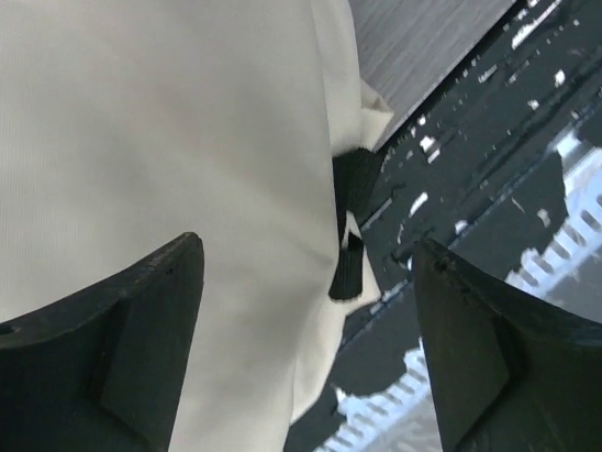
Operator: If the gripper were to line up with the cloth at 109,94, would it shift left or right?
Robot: From what I can see, left.
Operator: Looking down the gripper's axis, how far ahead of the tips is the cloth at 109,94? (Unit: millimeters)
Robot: Around 42 mm forward.
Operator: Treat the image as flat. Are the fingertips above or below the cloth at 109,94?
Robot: The fingertips appear below the cloth at 109,94 in the image.
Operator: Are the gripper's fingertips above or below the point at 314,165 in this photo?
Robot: The gripper's fingertips appear below the point at 314,165 in the photo.
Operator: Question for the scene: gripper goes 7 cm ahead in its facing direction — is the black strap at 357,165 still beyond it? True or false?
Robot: False.
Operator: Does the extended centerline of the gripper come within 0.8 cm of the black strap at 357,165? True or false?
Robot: False.
